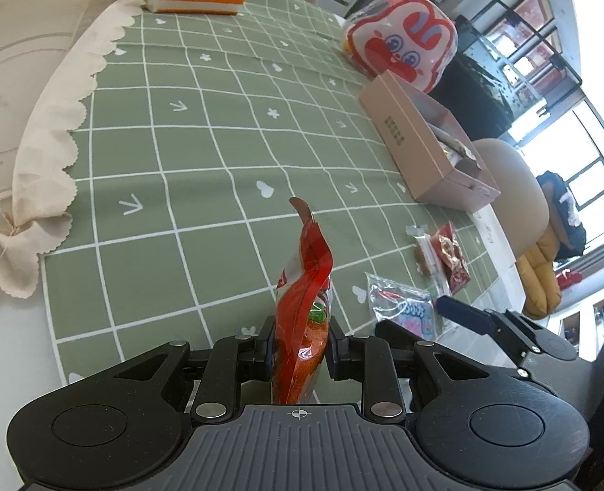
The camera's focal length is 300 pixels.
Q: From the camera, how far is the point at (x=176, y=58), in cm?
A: The point at (x=176, y=58) sits about 24.8 cm away.
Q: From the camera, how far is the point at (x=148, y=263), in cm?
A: The point at (x=148, y=263) sits about 15.2 cm away.
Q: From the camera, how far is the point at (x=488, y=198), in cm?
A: The point at (x=488, y=198) sits about 41.2 cm away.
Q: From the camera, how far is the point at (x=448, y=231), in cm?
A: The point at (x=448, y=231) sits about 32.5 cm away.
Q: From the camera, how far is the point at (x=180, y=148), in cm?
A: The point at (x=180, y=148) sits about 20.0 cm away.
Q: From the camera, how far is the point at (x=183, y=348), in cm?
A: The point at (x=183, y=348) sits about 8.8 cm away.
